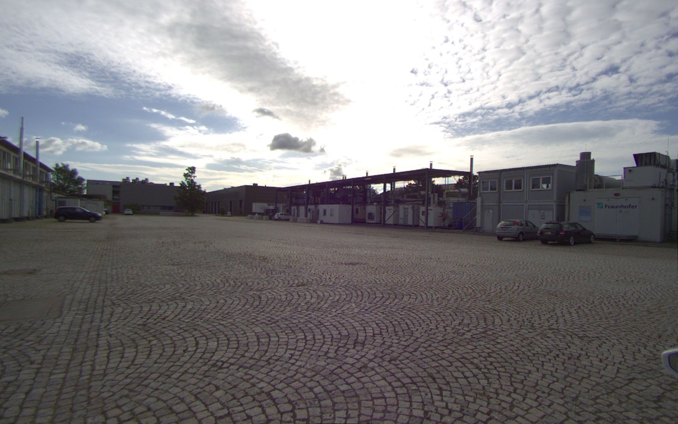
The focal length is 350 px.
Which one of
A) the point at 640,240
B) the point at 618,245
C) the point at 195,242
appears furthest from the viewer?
the point at 640,240

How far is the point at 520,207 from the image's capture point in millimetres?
30930

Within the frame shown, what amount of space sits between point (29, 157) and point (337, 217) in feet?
132

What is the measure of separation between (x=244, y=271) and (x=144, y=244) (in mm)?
8654

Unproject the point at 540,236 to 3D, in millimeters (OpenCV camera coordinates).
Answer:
(12737, 1357, 22255)

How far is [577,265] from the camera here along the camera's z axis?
9979 mm

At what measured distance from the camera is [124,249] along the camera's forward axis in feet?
41.5

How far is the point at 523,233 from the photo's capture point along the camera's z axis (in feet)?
82.0

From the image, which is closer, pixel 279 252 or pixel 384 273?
pixel 384 273

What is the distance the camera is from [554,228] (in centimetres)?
2142

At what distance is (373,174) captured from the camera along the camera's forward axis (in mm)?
49793

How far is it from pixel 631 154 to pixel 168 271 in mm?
31565

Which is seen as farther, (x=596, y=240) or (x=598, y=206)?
(x=598, y=206)

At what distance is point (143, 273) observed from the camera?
7.50 m

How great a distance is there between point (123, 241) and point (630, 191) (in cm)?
3150

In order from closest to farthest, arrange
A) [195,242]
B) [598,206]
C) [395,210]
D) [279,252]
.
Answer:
[279,252] → [195,242] → [598,206] → [395,210]

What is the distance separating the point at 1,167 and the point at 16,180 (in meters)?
7.51

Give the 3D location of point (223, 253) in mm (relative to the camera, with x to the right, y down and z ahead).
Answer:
(-3765, 1200, 11101)

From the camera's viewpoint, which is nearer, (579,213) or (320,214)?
(579,213)

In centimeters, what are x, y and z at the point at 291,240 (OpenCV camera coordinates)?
(-251, 122, 1733)

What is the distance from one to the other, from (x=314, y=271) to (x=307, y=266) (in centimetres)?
73

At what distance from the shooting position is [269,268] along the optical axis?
8.60 m

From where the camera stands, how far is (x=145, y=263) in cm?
900
